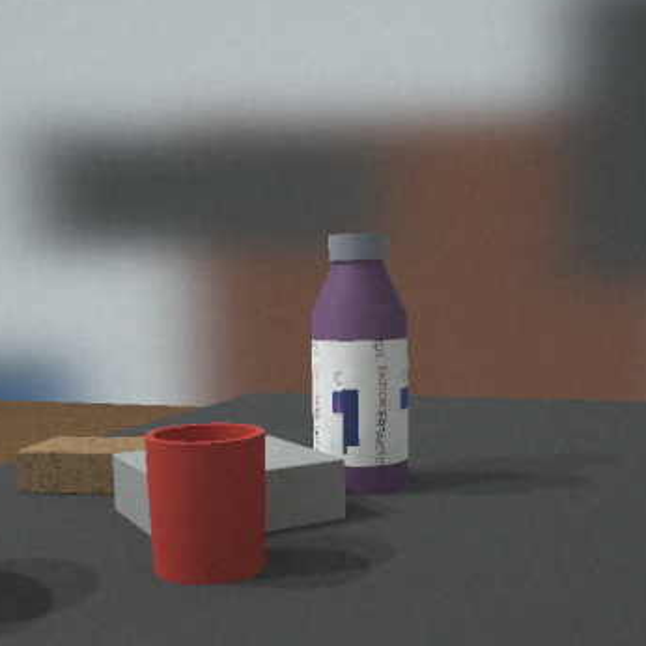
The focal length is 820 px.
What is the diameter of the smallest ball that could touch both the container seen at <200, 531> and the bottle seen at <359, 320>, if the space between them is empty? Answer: 3.8 inches
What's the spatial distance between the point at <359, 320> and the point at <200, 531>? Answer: 6.1 inches
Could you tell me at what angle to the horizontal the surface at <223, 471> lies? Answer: 89 deg
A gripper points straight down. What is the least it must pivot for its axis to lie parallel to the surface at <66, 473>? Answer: 0 deg
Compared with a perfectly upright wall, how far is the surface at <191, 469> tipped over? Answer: 1 deg
